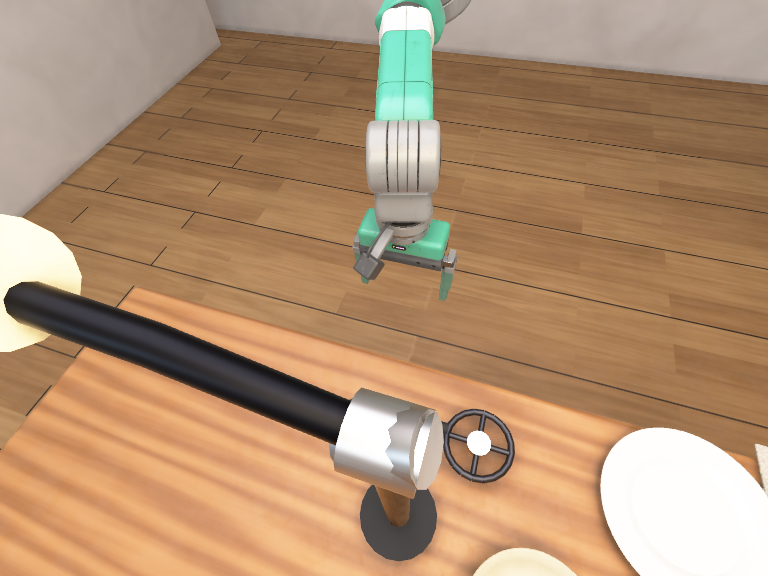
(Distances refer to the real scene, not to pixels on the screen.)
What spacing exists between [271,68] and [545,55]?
2.067 meters

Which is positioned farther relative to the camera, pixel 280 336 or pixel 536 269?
pixel 536 269

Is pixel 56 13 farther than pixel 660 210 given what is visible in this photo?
Yes

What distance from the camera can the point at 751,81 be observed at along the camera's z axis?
8.672 feet

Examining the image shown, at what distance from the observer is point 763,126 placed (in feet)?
7.814

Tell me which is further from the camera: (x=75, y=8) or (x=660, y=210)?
(x=75, y=8)

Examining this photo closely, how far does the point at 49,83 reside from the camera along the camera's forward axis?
2202mm

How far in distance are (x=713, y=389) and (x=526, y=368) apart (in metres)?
0.682

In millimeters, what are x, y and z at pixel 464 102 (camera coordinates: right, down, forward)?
(545, -1257, 2680)

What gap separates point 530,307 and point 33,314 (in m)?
1.714

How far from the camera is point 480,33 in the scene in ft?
9.585

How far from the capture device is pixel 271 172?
234.6 centimetres

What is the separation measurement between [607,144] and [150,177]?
8.972 ft

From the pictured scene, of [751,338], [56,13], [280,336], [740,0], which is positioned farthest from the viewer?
[740,0]

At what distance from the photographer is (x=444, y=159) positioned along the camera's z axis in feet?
7.681

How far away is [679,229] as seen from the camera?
1.947m

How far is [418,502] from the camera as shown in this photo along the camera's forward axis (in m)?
0.643

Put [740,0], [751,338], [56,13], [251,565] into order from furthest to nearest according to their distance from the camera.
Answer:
[740,0], [56,13], [751,338], [251,565]

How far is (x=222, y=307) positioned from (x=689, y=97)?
314.7cm

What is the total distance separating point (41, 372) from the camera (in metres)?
1.658

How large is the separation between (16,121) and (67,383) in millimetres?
2125

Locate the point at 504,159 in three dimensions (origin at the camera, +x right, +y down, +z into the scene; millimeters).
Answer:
(705, -752, 2316)

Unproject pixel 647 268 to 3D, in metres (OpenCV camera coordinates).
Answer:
(1.213, -0.090, 1.821)
